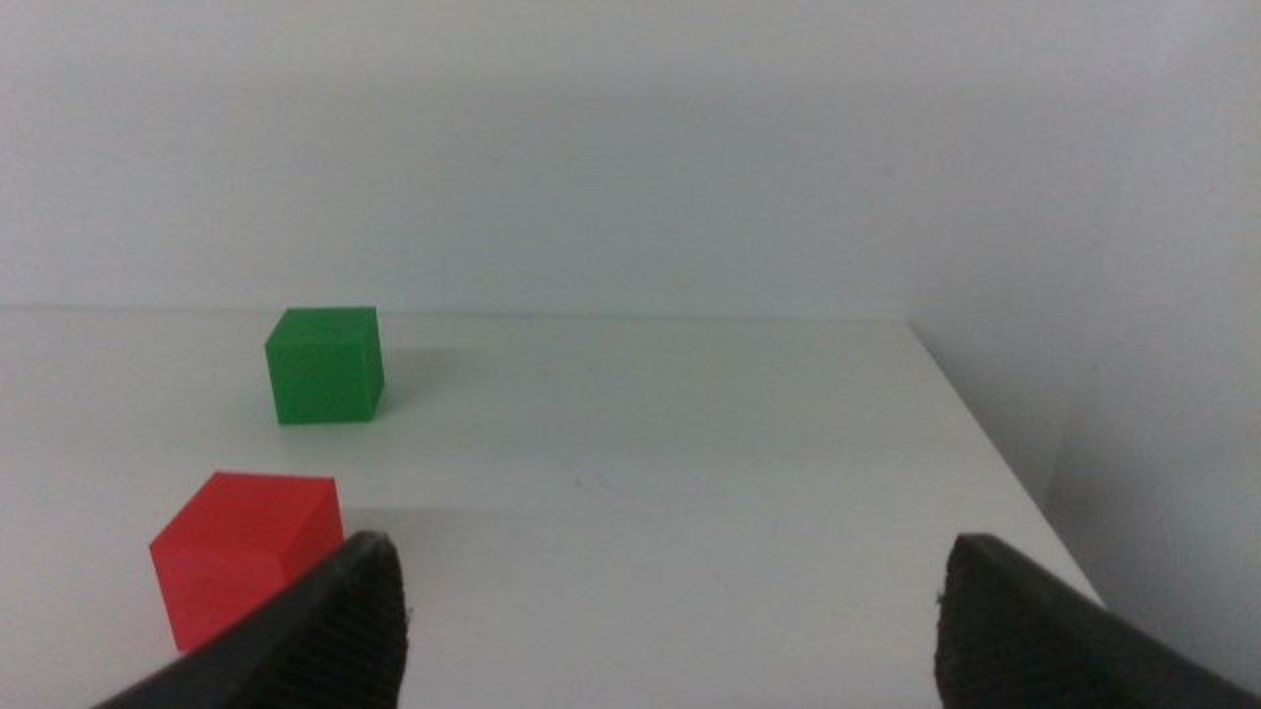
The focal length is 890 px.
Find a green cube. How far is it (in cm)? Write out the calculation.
Location: (326, 365)
Edge pixels: (324, 308), (324, 424)
Size in the image = 424 - 308 = 116 px
Real size ≈ 6.9 cm
Distance from the camera = focal length * real size / size in the image = 890 * 6.9 / 116 = 52.9 cm
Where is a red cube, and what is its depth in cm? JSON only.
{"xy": [247, 558], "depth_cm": 33.1}
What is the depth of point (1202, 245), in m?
0.54
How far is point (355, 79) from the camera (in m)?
0.58
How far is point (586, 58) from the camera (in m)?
0.57
